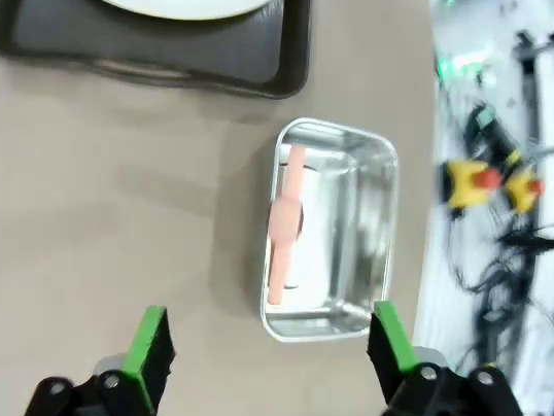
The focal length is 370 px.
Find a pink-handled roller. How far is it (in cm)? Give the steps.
Pixel: (287, 208)
Opposite edges: (273, 304), (294, 145)
Apparent span = √((294 − 273)² + (304 − 145)²) = 160 px
Real span ≈ 12.8 cm
Distance from the camera = focal length × real span / apparent span = 370 × 12.8 / 160 = 29.6 cm
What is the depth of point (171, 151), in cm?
30.8
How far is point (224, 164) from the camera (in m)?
0.328
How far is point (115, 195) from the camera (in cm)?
29.1
